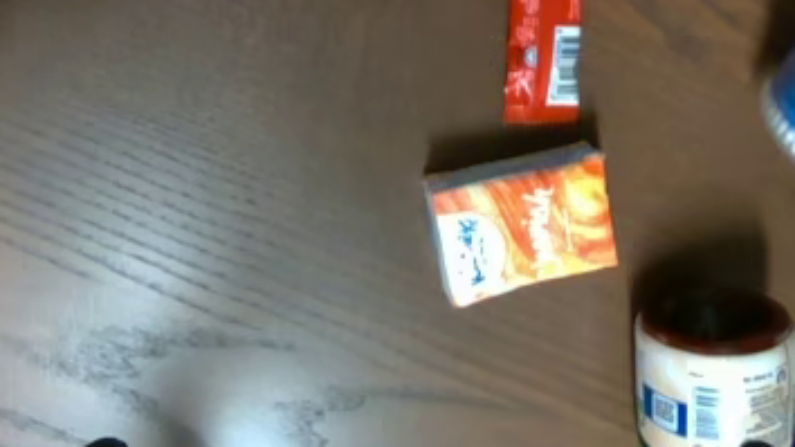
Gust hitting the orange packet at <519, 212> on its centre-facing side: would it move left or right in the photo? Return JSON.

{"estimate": "right"}

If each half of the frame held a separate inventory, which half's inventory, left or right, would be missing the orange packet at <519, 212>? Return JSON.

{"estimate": "left"}

